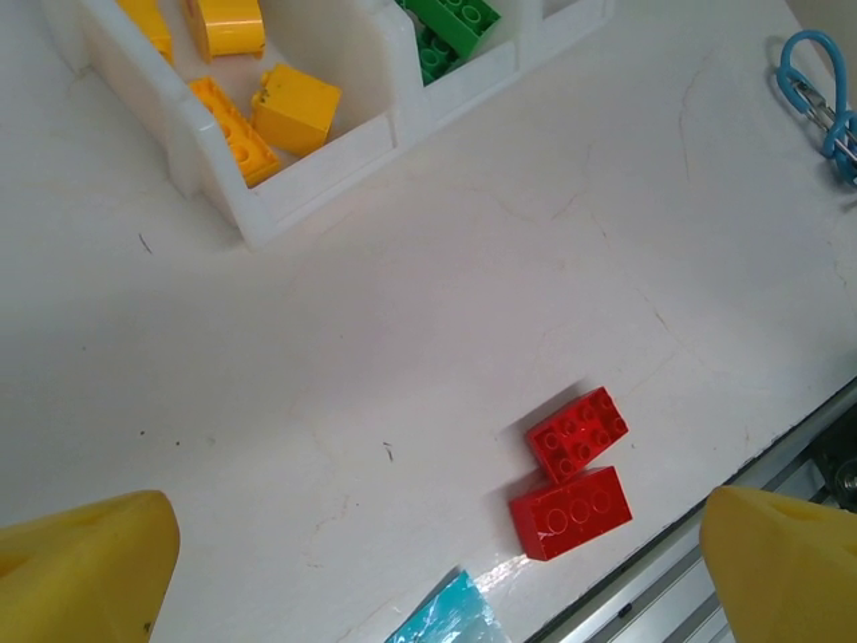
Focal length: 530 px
- the yellow brick seen at [292, 106] width (real): 1.6 in
- true width of the red lego seen at [560, 516]: 1.3 in
